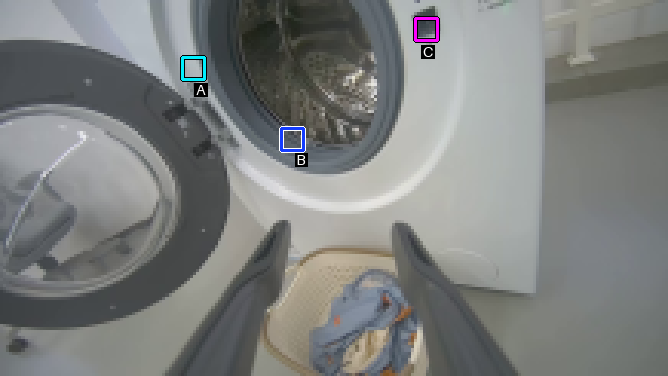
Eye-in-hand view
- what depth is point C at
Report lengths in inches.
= 10
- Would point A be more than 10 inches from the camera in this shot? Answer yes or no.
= Yes.
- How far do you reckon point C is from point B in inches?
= 12
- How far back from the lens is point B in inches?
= 19
